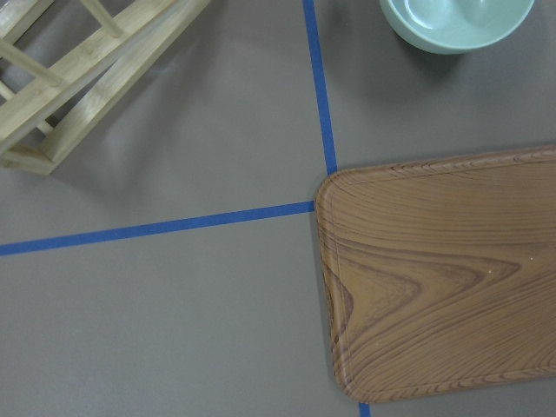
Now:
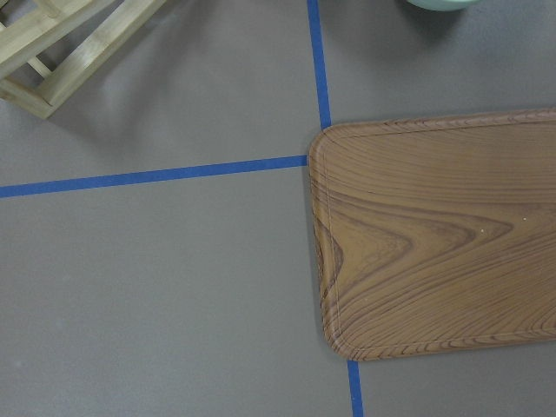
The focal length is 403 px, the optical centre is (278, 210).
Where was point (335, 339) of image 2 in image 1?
[347, 384]
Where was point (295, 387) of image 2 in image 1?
out of view
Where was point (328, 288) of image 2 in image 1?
[339, 335]
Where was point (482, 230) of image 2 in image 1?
[490, 271]
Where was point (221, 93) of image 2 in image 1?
[226, 141]
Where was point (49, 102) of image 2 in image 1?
[51, 159]
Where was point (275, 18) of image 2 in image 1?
[278, 63]
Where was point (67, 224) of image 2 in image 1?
[75, 279]
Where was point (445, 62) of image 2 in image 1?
[449, 102]
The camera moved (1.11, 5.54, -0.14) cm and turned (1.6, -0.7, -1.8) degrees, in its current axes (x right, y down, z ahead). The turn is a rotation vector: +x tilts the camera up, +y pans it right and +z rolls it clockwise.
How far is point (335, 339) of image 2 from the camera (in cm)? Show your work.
In image 1: (347, 384)
Lens distortion: small
Corrected for the turn = (347, 384) rotated by (-1.6, 0.7, 1.8) degrees = (347, 400)
Parallax in y = 400 - 339 = 61 px
Pixels from centre = 400 - 210 = 190 px
Depth = (focal length * move down - pixels from centre * move ahead) / parallax = (403 * 5.54 - 190 * (-0.14)) / 61 = (2232.62 - (-26.6)) / 61 = 2259.22 / 61 = 37.0 cm
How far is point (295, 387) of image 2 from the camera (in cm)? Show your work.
In image 1: out of view, so can't triangulate
Estimated depth ≈ 37.5 cm
